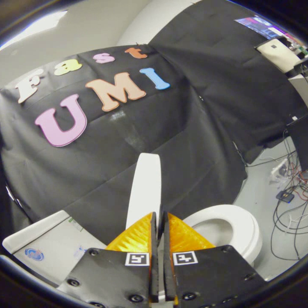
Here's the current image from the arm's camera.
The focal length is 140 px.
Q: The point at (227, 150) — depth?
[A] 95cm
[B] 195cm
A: A
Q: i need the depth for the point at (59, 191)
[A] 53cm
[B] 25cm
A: A
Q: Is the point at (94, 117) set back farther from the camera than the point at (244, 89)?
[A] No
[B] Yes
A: A
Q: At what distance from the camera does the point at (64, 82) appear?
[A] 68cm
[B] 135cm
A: A
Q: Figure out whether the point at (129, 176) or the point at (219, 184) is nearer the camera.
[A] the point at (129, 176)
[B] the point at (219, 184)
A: A
